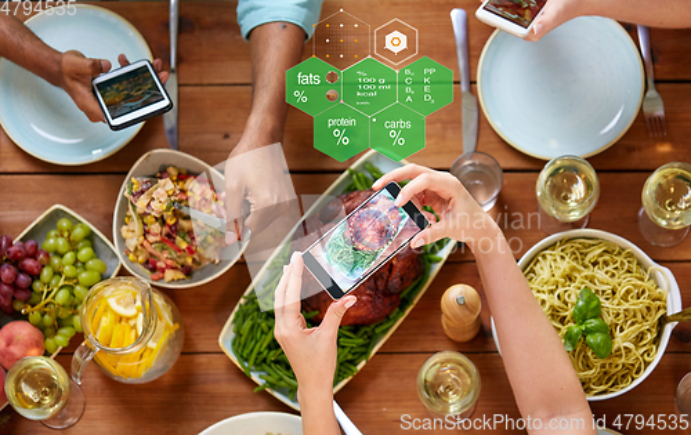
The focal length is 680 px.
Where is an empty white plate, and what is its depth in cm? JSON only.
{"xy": [561, 87], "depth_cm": 107.0}
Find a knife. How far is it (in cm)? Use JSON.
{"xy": [465, 80], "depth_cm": 107.1}
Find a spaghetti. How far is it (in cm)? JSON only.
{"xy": [617, 307], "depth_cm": 98.6}
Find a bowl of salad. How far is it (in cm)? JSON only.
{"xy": [170, 221], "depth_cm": 102.8}
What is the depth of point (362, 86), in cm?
103.9
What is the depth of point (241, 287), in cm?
106.9
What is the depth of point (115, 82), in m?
1.017
